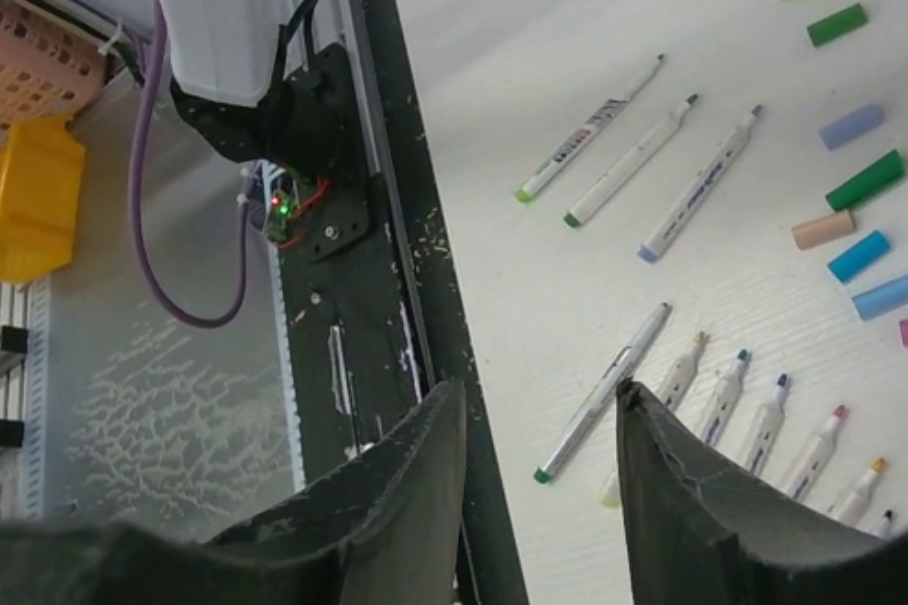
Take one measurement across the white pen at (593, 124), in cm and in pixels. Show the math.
Physical span ≈ 13.2 cm
Edges: (519, 199), (663, 55)
Span in the image = √((663 - 519)² + (199 - 55)²) = 204 px
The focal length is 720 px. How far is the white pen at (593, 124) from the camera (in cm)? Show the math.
Distance from the camera = focal length · physical span / span in the image = 720 · 13.2 / 204 = 46.6 cm
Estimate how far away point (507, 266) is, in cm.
48.5
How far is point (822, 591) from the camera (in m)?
0.04
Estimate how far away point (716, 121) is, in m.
0.43
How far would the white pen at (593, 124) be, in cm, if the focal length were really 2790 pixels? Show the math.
Distance from the camera = focal length · physical span / span in the image = 2790 · 13.2 / 204 = 180.5 cm
